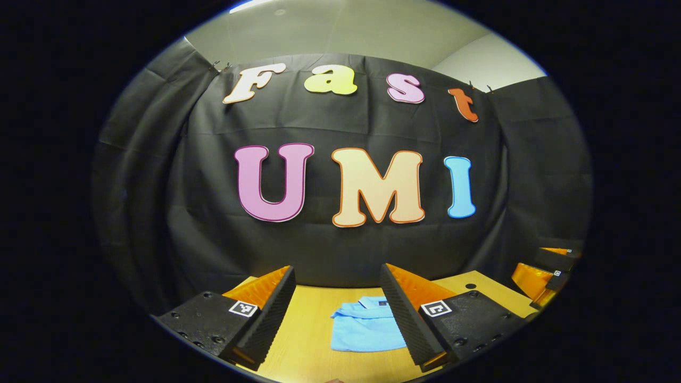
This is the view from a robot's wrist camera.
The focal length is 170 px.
Given 1 m, is the point at (451,121) nearer the camera than that? Yes or no?
yes
What's the depth of the point at (282,83) in this frame in m? Number only.
0.61
the depth at the point at (463,232) in m? Number only.
0.57
The point at (272,257) — depth in m? Number only.
0.56
Range to the point at (327,95) in m? Number only.
0.61
Estimate the true distance between the point at (451,121) and the point at (361,280). Answer in m. Number only.
0.87
